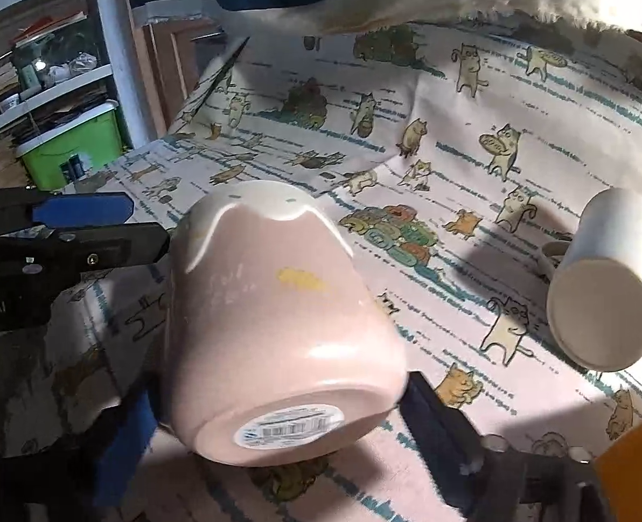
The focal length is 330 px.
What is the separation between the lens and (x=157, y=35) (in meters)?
0.97

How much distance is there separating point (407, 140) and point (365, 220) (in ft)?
0.42

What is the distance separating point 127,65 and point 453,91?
1.27 meters

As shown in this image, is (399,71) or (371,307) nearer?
(371,307)

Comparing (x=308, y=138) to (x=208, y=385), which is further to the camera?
(x=308, y=138)

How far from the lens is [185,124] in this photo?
472 millimetres

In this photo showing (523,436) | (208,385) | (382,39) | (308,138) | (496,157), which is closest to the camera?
(208,385)

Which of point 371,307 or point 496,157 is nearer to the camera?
point 371,307

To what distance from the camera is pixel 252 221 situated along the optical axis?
0.11 metres

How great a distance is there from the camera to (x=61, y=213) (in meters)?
0.14

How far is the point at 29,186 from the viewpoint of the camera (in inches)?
34.76

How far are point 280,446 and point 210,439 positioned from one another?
25 mm

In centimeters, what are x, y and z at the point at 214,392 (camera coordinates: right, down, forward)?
(-2.5, 3.1, 7.1)

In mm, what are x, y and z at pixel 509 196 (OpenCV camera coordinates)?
(172, -60, 262)

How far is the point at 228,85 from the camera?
412 millimetres

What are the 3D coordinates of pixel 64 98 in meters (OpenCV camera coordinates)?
(-0.916, -0.633, 0.841)

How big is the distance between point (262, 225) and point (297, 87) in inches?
13.75

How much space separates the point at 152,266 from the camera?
217 millimetres

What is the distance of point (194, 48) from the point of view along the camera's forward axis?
53.8 cm

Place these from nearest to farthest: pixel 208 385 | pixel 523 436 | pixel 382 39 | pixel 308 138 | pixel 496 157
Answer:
pixel 208 385 < pixel 523 436 < pixel 496 157 < pixel 382 39 < pixel 308 138

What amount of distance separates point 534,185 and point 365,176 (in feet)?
0.52

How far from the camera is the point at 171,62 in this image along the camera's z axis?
106.5 centimetres

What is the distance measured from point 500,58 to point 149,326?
348 millimetres
